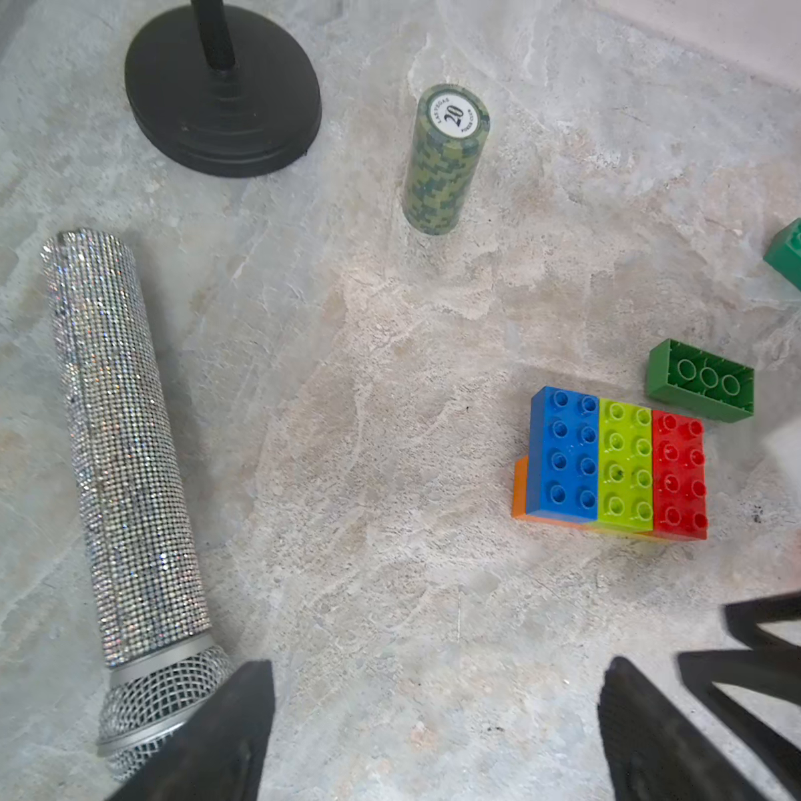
Seen from the wrist camera, the cylinder sits off the gripper axis vertically, at 94 millimetres up.
Comparing distances from the fingertips to the upturned brick at 703,381 and to the orange brick at 520,488, the shorter one belongs to the orange brick.
Aligning the TCP with the blue brick at 567,454 requires a shift to the right.
Relative to my fingers, the microphone is on my left.
The side offset from the fingertips to the cylinder works out to 3 millimetres right.
